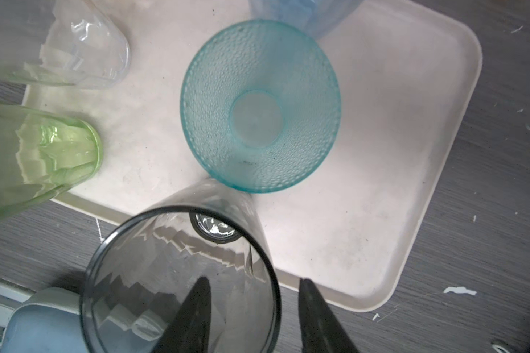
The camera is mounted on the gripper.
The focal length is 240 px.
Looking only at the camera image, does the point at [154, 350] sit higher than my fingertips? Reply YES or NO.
NO

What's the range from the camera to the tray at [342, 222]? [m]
0.239 m

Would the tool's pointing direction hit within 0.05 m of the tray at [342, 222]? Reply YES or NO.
NO

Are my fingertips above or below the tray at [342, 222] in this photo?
below

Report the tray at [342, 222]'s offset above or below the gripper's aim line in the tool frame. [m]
0.078 m down

